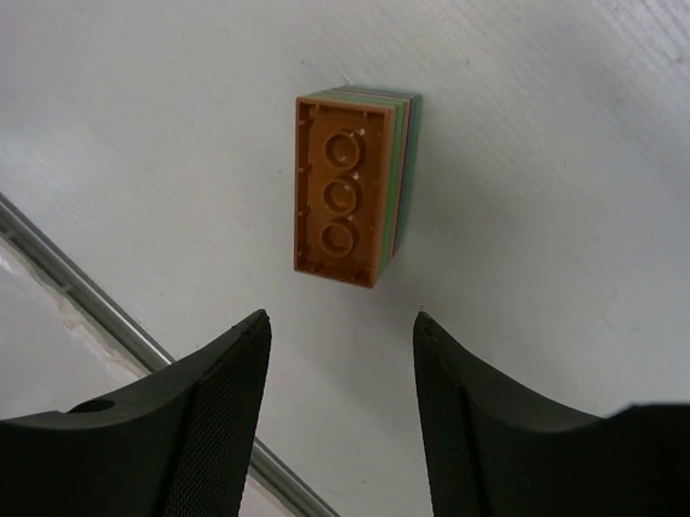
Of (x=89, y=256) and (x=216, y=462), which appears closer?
(x=216, y=462)

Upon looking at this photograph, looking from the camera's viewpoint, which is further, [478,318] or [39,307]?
[39,307]

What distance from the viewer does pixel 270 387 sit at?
287 millimetres

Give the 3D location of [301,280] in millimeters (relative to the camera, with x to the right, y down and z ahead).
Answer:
(-22, 12, 246)

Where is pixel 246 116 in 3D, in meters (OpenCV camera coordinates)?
(-0.045, -0.065, 0.219)

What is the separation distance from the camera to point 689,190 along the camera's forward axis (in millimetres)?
168

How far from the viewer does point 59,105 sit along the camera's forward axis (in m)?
0.26

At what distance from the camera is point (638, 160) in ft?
0.56

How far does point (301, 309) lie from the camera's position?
0.25 metres

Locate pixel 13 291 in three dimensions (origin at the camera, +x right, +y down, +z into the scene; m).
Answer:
(-0.230, 0.023, 0.331)

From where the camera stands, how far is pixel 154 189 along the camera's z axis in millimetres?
256

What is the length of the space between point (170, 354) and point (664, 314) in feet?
0.90

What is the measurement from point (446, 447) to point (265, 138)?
167mm

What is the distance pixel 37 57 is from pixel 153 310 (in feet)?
0.49

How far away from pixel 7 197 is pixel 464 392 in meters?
0.33

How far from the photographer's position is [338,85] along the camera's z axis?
19.8 cm

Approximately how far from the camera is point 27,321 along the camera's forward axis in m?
0.34

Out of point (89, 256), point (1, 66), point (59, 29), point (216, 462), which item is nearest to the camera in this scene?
point (216, 462)

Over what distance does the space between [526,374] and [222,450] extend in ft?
0.55

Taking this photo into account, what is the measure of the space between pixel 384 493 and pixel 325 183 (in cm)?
21.8

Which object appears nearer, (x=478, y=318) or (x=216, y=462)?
(x=216, y=462)

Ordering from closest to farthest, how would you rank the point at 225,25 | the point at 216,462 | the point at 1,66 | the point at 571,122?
1. the point at 216,462
2. the point at 571,122
3. the point at 225,25
4. the point at 1,66

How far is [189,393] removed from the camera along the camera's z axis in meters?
0.08
